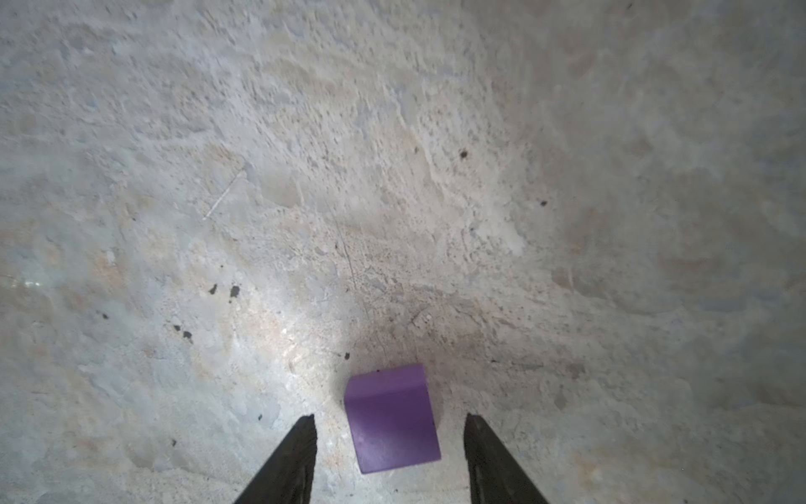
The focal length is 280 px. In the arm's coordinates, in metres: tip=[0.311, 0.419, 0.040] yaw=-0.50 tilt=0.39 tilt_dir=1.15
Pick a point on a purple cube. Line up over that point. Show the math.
Purple cube: at (393, 419)
Where the gripper would land: (384, 424)
Offset right in the image ≈ 0.003 m
Offset up in the image ≈ 0.001 m
Image right, in the arm's axes = (cos(yaw), sin(yaw)) = (cos(-0.50), sin(-0.50)) = (0.878, -0.479)
Image up, in the arm's axes = (-sin(yaw), cos(yaw)) = (0.479, 0.878)
Move = offset right × image right + offset up × image up = 0.003 × (0.878, -0.479) + 0.001 × (0.479, 0.878) = (0.003, -0.001) m
New position = tip + move = (0.311, 0.419) + (0.003, -0.001) = (0.314, 0.418) m
Distance to move = √(0.003² + (-0.001)²) = 0.003 m
Already lined up (within 0.02 m)? 0.003 < 0.02, so yes
